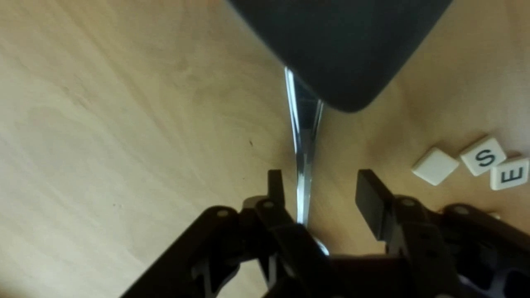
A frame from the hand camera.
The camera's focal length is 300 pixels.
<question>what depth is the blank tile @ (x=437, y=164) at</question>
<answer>16.9 cm</answer>
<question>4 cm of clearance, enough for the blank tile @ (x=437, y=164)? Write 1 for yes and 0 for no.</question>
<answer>1</answer>
